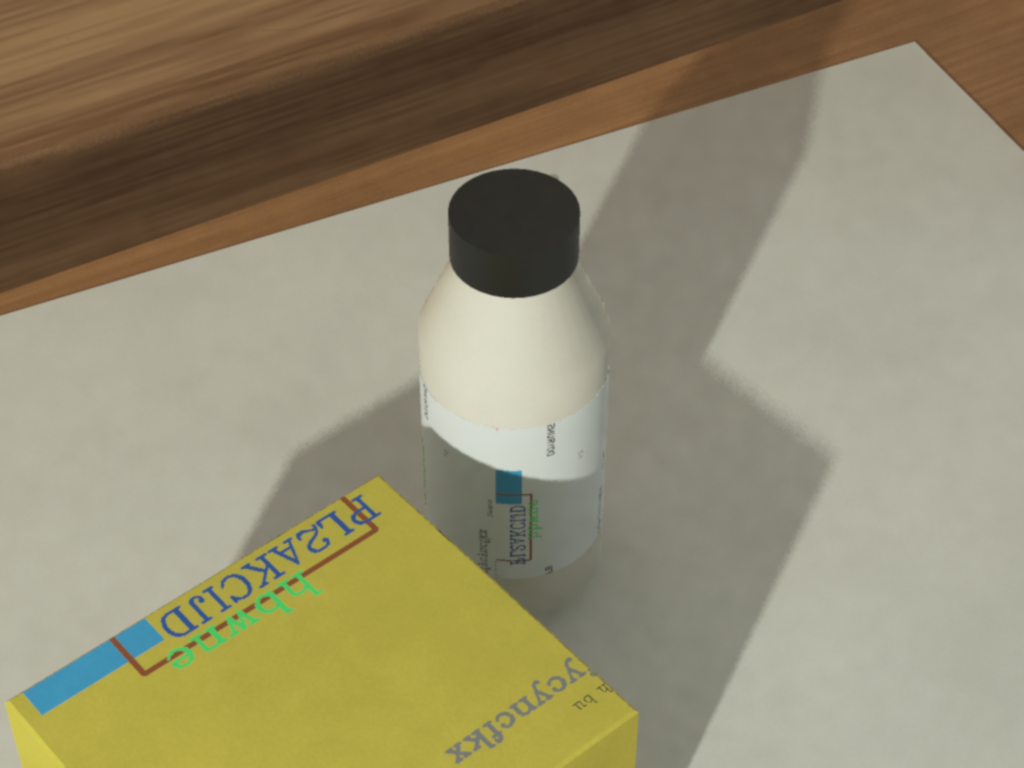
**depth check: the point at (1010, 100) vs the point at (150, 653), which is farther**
The point at (1010, 100).

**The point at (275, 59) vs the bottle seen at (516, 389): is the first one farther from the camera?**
Yes.

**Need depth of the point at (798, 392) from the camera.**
62.0 cm.

